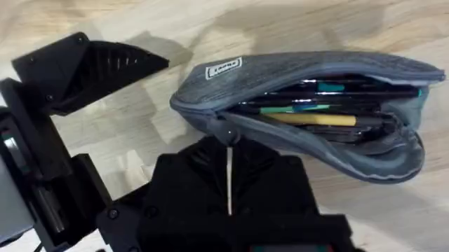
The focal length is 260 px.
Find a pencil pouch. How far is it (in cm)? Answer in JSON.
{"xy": [382, 161], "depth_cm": 21.9}
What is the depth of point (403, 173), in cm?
20.4
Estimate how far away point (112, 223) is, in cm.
17.9
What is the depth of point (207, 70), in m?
0.250
